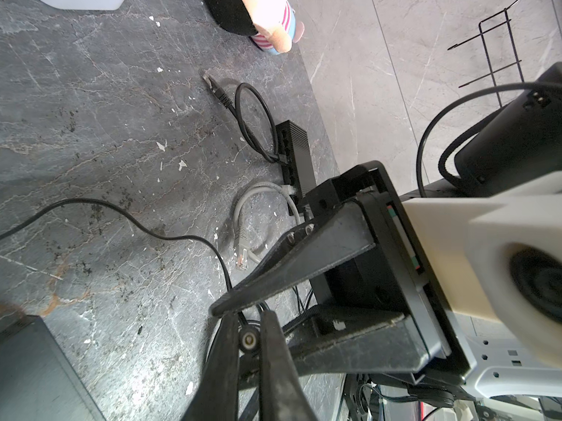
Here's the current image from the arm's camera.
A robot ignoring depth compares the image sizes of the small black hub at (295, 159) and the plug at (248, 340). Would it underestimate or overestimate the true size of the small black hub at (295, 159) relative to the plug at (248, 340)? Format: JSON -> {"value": "underestimate"}
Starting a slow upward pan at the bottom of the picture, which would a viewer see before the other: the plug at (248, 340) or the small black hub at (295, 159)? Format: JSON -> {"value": "the plug"}
